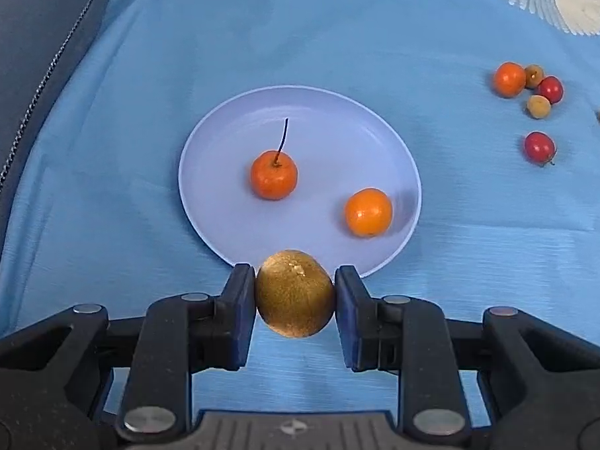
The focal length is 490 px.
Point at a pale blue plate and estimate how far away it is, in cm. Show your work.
Location: (342, 147)
Endpoints: (179, 165), (421, 192)
Apparent span = sqrt((421 - 179)^2 + (192 - 165)^2) = 244 px
Real span ≈ 19.0 cm
Distance = focal length * real span / apparent span = 490 * 19.0 / 244 = 38.2 cm
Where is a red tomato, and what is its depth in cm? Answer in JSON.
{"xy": [548, 87], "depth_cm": 48.5}
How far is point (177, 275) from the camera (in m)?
0.331
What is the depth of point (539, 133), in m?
0.440
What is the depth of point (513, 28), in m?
0.565
